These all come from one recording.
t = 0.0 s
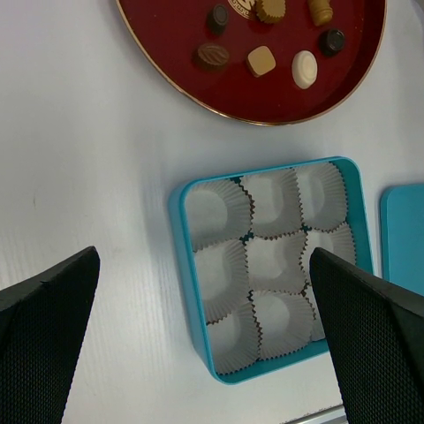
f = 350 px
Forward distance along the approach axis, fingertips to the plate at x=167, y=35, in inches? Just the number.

10.2

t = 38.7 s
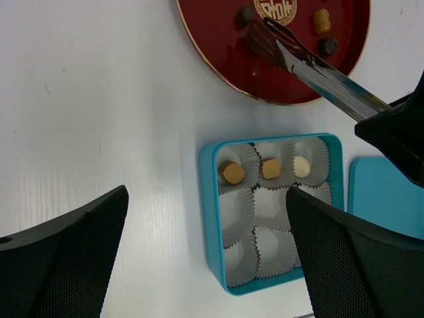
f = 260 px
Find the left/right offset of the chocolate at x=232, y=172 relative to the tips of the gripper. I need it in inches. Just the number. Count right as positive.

1.2

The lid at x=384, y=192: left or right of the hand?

right

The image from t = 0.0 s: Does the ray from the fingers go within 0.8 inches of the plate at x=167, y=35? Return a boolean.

false

